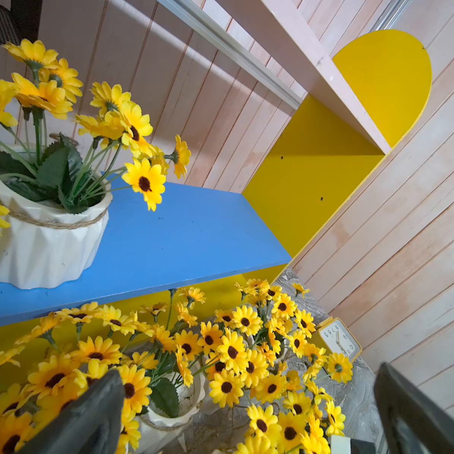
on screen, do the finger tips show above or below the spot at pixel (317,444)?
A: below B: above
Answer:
B
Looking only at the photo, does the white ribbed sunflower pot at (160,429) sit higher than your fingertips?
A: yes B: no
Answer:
B
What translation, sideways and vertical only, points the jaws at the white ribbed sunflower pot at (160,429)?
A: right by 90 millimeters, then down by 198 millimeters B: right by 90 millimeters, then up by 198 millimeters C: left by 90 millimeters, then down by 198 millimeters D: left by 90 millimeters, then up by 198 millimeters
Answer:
C
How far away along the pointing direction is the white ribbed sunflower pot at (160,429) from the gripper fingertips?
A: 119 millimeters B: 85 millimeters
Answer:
B
